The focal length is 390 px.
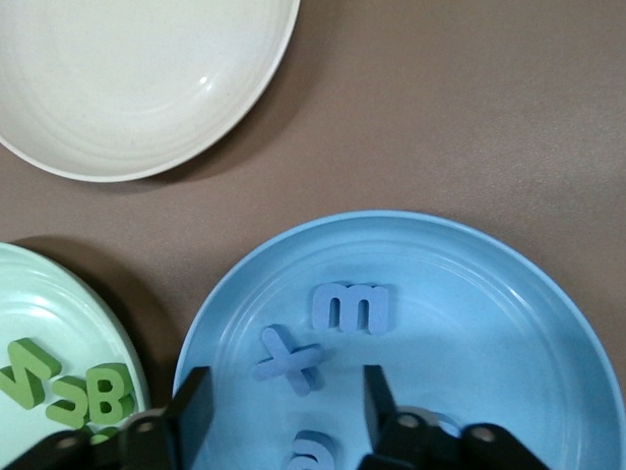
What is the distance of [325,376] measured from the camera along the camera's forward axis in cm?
20.0

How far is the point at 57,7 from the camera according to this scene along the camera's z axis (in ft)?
0.739

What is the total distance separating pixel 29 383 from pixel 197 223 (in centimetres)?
13.5

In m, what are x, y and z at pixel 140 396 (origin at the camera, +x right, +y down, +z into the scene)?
(-0.088, 0.083, 0.200)

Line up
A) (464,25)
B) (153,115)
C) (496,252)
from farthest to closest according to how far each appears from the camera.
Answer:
1. (153,115)
2. (464,25)
3. (496,252)

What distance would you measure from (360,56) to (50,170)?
171 millimetres

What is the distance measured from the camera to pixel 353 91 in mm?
201

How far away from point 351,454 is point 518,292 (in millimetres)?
114

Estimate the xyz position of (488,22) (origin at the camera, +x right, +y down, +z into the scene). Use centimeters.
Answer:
(8.5, -10.3, 19.0)

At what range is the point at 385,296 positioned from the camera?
0.190 metres

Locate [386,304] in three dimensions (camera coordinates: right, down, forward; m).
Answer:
(0.036, 0.034, 0.191)

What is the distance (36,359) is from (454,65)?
27.7 centimetres

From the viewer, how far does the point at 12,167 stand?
23.7cm

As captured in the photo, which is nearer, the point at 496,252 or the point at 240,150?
the point at 496,252

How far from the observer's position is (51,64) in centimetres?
22.5

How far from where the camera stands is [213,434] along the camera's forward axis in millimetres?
202

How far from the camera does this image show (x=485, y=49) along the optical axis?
0.190 m

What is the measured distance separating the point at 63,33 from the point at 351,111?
17.3cm

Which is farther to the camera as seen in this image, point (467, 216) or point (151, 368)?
point (151, 368)

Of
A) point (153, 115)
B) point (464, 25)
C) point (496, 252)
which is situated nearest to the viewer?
point (496, 252)

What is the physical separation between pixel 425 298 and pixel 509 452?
0.096 meters

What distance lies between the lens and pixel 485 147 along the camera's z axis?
0.626 ft

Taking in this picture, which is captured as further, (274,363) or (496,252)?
(274,363)
